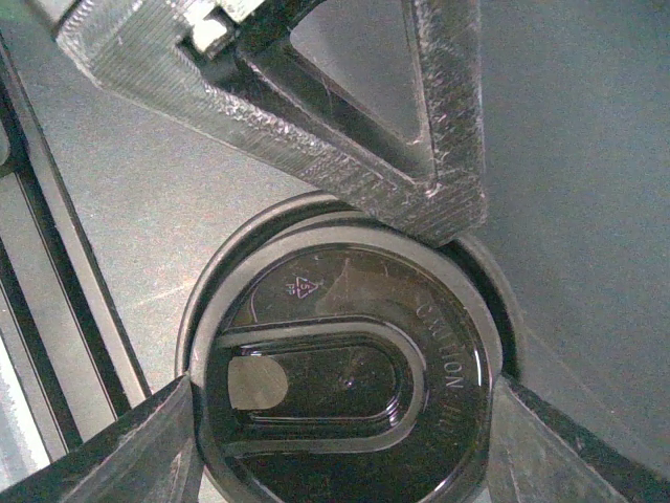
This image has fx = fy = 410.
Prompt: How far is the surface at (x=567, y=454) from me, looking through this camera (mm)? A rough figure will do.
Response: 60mm

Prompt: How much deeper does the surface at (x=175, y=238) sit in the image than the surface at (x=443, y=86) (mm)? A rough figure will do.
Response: 131mm

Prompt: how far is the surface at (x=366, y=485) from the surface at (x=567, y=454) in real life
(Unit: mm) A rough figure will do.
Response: 43mm

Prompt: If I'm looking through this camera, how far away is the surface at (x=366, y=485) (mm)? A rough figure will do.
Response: 86mm

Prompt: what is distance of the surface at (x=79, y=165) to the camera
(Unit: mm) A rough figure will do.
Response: 204mm

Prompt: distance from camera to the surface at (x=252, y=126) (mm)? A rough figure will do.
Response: 68mm

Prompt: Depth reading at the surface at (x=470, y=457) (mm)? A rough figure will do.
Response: 84mm

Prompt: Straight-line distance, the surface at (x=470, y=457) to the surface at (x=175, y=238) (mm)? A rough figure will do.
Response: 163mm

